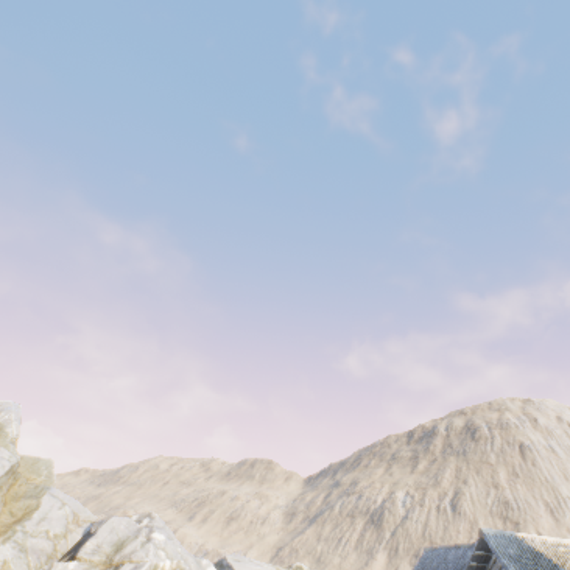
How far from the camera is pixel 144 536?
26037 mm

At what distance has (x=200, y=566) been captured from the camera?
85.4ft

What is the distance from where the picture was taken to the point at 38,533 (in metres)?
25.2

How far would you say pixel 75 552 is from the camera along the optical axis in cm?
2499

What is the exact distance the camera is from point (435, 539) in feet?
237

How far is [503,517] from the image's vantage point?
7290 cm

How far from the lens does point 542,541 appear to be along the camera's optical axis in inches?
673

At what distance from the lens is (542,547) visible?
16790 mm

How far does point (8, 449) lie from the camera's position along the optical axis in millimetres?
27407

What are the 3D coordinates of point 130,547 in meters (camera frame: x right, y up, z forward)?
(-7.36, -13.07, 24.92)

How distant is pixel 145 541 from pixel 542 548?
18679mm

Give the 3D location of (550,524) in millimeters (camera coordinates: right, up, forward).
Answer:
(40809, -36678, 69219)

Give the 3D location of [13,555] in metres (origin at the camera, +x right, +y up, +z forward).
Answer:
(-11.88, -12.26, 23.31)
